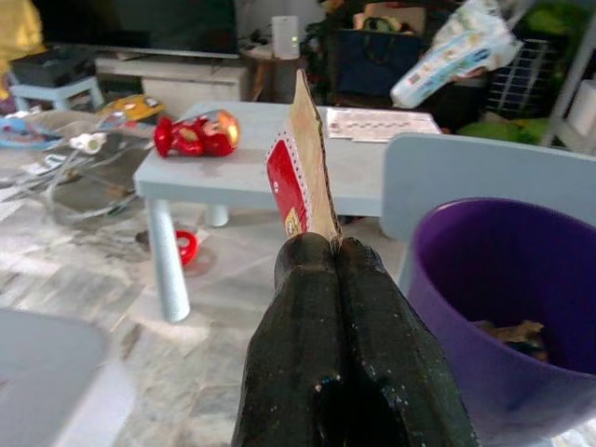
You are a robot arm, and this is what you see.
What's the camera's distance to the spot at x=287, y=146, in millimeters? 139 millimeters.
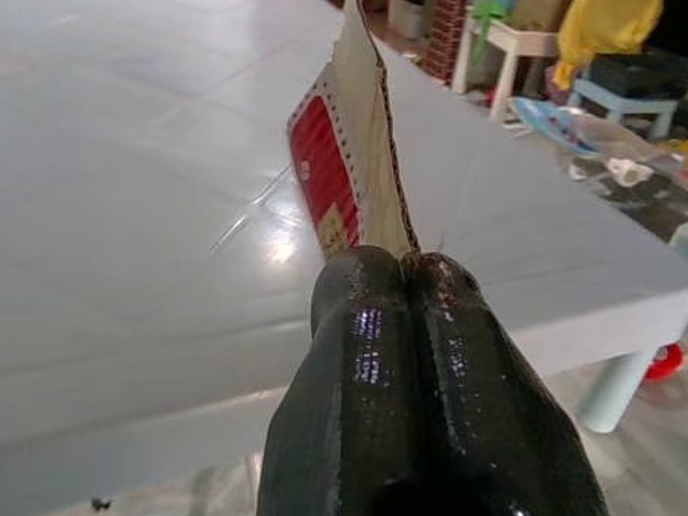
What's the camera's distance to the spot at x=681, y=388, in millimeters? 1240 millimeters.
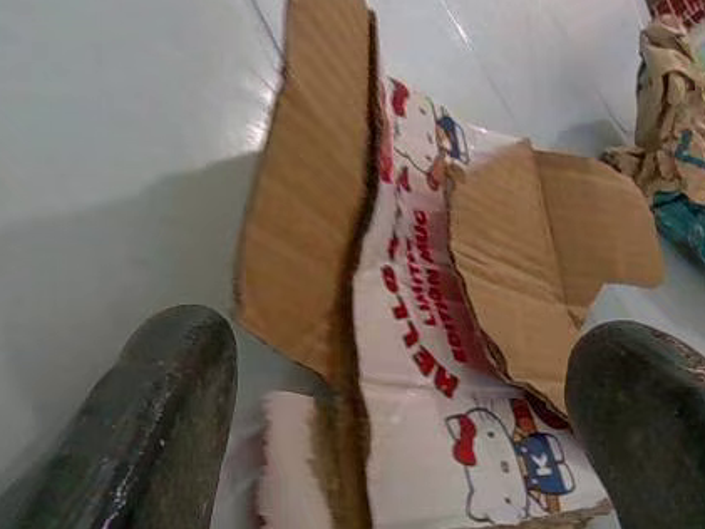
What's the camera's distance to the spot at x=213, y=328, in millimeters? 98 millimeters.
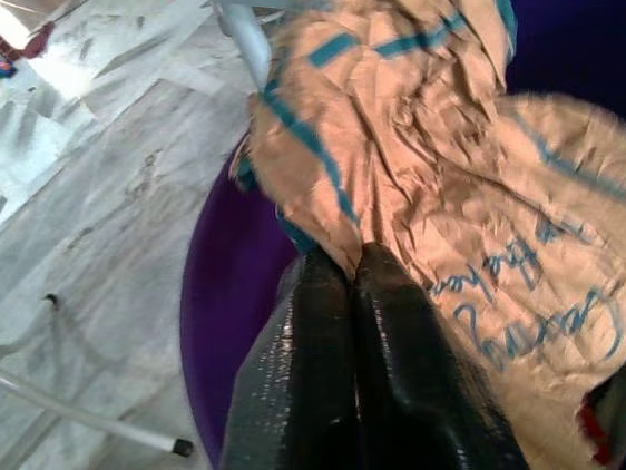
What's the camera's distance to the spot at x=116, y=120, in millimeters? 1422 millimeters.
